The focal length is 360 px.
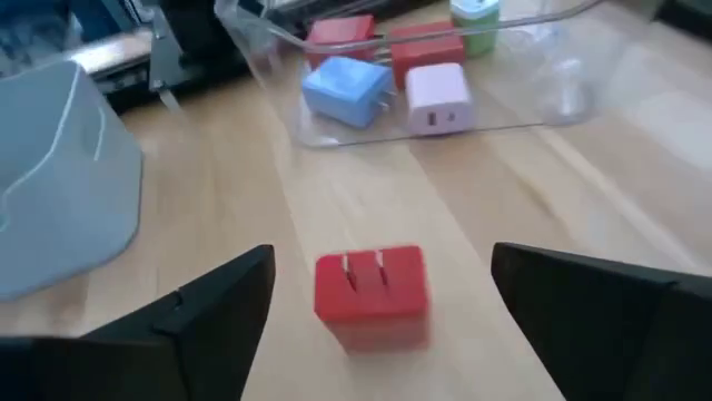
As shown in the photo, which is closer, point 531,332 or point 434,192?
point 531,332

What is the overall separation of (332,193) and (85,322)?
0.570 feet

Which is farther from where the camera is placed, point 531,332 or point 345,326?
point 345,326

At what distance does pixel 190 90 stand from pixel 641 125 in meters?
0.375

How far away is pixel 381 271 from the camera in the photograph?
0.147 meters

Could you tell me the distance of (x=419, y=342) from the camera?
174mm

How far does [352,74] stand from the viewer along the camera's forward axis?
0.271m

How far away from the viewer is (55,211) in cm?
20.3

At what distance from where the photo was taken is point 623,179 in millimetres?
215

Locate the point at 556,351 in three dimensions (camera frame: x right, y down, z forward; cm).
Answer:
(4.5, 3.4, 8.0)

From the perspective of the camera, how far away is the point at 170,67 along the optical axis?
0.352 meters

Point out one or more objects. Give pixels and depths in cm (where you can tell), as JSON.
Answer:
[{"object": "red block", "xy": [371, 286], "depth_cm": 14.4}, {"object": "clear tray", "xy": [534, 106]}, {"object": "grey-blue bin", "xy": [56, 177], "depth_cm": 19.7}]

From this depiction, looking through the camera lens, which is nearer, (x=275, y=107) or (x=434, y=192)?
(x=434, y=192)

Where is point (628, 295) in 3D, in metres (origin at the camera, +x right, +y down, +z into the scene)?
(0.048, 0.017, 0.063)

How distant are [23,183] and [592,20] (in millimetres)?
428

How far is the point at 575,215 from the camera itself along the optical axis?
20.6 centimetres

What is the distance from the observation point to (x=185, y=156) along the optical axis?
303mm

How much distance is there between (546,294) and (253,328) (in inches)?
2.77
